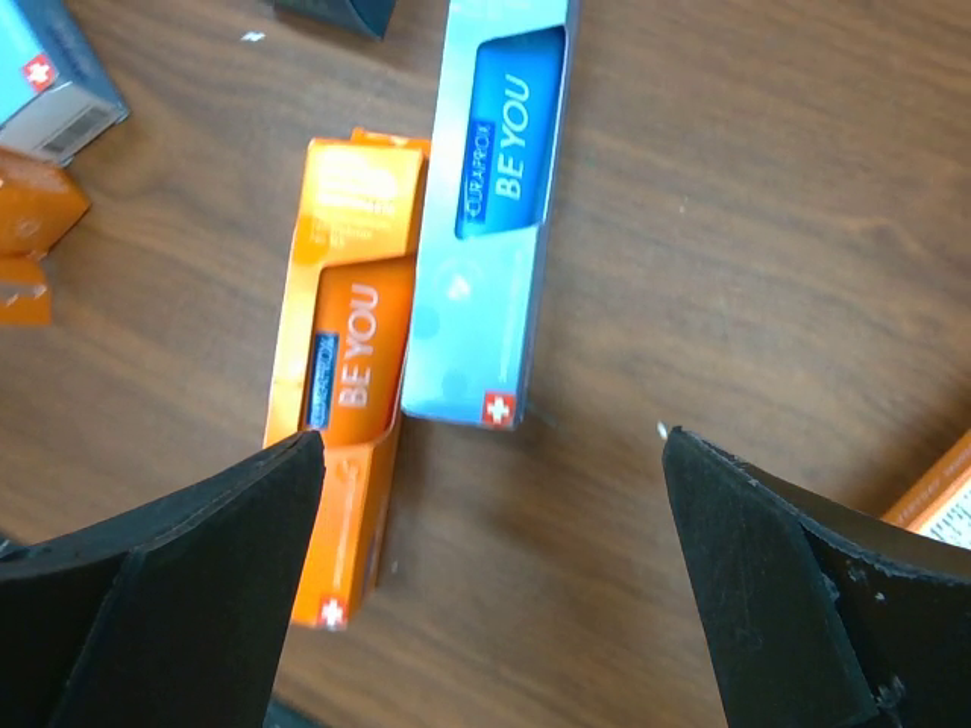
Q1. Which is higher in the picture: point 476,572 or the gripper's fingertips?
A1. the gripper's fingertips

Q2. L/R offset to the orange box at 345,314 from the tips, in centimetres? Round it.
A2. 5 cm to the left

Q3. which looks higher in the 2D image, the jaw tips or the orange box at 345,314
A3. the orange box at 345,314

